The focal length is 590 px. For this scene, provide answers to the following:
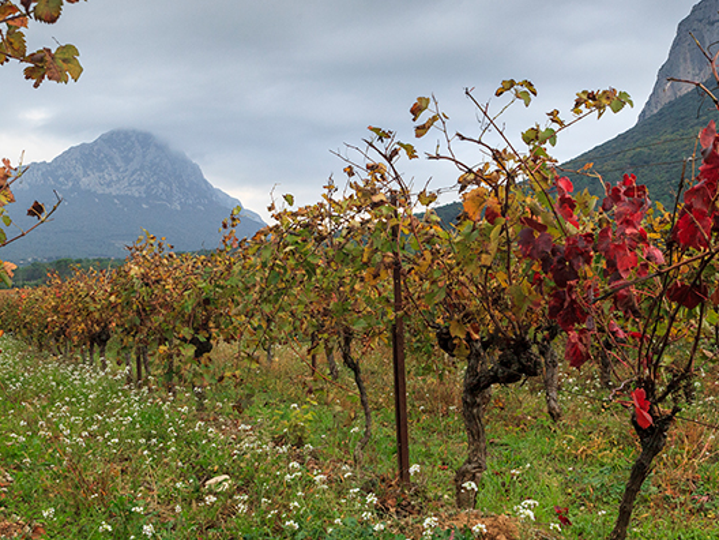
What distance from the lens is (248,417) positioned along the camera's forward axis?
9254 millimetres

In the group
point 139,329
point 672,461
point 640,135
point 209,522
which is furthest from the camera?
point 640,135

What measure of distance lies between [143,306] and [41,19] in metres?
11.3

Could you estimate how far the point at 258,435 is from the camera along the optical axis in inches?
299

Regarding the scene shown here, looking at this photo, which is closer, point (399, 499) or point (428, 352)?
point (399, 499)

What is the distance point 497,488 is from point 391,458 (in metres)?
1.64

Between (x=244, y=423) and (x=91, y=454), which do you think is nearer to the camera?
(x=91, y=454)

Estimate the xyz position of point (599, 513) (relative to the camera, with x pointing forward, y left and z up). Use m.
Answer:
(5.23, -2.18, -2.21)

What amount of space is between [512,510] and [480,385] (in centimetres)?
121

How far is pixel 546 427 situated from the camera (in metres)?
8.68

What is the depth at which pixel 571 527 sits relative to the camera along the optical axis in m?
4.96

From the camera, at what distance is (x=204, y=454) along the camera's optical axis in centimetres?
671

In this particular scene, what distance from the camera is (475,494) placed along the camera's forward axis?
18.5 feet

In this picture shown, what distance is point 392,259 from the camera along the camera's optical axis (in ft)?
16.9

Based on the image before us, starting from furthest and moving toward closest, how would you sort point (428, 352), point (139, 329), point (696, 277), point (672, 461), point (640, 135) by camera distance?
point (640, 135) → point (139, 329) → point (428, 352) → point (672, 461) → point (696, 277)

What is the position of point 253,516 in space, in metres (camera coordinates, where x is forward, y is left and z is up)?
(4.94, 0.89, -2.09)

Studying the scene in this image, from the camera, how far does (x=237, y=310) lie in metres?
8.33

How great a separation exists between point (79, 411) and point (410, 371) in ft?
19.4

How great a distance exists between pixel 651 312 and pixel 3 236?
3134mm

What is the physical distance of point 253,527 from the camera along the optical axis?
15.7ft

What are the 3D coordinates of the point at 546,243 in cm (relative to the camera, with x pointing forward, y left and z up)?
(277, -88, 12)

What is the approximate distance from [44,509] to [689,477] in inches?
259

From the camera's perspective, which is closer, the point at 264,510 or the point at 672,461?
the point at 264,510
